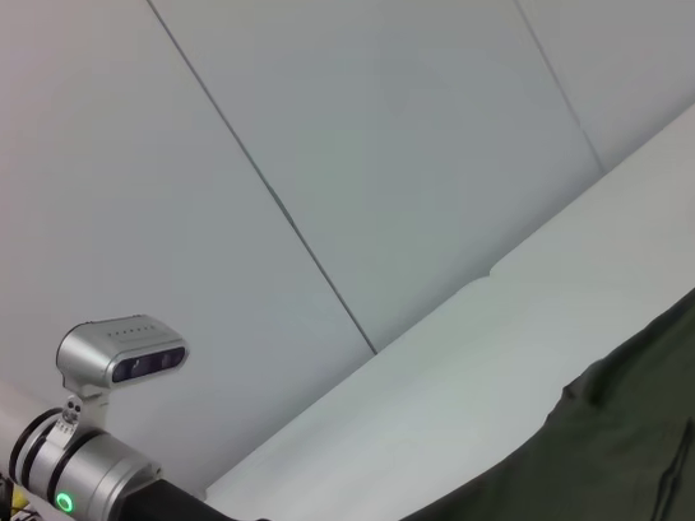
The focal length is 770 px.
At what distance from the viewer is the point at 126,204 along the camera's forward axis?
80.6cm

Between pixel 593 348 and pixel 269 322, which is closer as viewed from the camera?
pixel 593 348

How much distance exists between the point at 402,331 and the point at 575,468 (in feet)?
1.440

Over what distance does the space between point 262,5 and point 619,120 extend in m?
0.483

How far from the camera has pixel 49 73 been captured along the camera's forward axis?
30.22 inches

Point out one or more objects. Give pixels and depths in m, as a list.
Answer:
- shirt [617,489]: 0.457 m
- pale wall [313,120]: 0.871 m

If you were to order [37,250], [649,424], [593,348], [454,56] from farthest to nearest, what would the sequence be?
[454,56] → [37,250] → [593,348] → [649,424]

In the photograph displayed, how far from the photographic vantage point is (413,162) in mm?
917

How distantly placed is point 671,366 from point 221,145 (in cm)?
50.7

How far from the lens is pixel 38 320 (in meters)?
0.784

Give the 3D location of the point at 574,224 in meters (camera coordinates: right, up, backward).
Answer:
(0.262, 0.041, -0.896)

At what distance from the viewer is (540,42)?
0.960m

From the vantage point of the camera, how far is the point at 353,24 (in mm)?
875

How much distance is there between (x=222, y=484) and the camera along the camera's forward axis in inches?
32.40

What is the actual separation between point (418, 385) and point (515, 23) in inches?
18.47

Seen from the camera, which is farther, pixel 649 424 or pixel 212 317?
pixel 212 317

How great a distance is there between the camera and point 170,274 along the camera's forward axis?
2.716ft

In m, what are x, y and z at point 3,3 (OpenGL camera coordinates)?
(-0.328, 0.245, -0.746)
